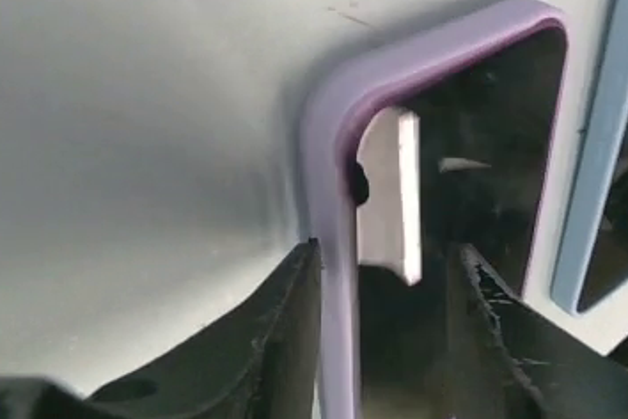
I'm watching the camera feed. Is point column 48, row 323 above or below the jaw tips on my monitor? In the picture, point column 48, row 323 is below the jaw tips.
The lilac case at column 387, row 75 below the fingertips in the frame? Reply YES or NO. NO.
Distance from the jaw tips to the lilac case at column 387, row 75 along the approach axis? 2.3 cm in the pointing direction.
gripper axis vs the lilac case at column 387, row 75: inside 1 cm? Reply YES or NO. NO
